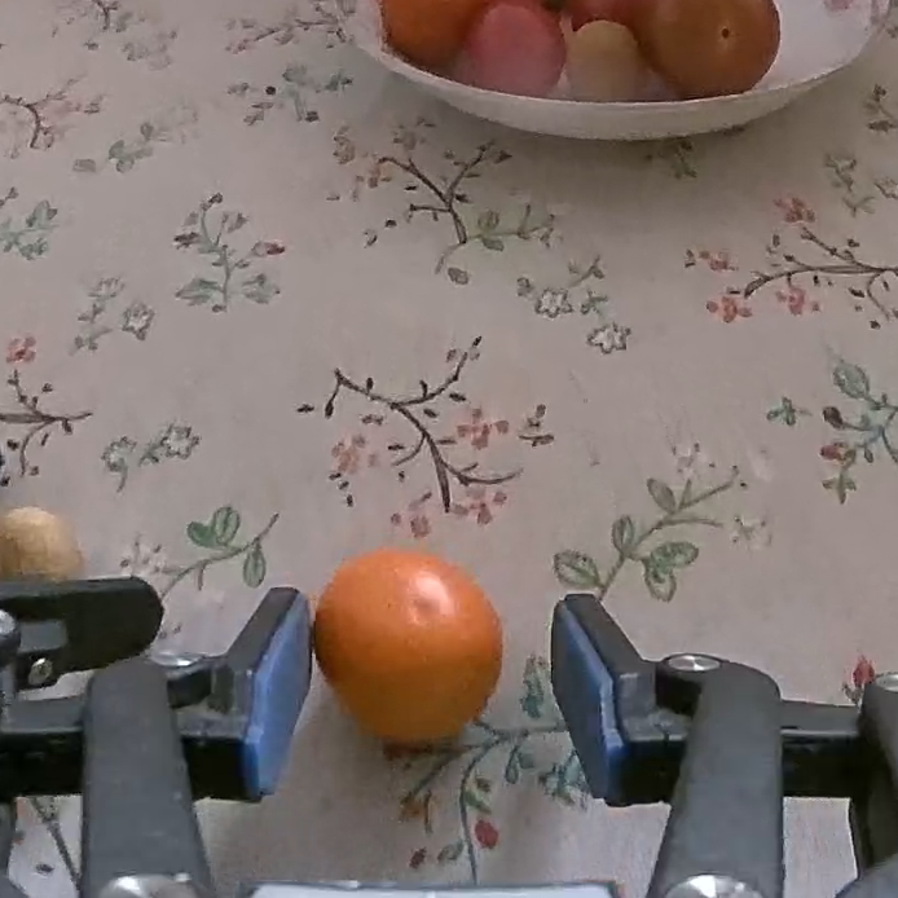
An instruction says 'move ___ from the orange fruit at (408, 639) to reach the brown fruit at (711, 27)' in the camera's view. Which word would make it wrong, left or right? Left
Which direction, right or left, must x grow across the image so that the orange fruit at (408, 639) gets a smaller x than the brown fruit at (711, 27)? Right
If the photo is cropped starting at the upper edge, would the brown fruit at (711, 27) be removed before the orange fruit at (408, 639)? Yes
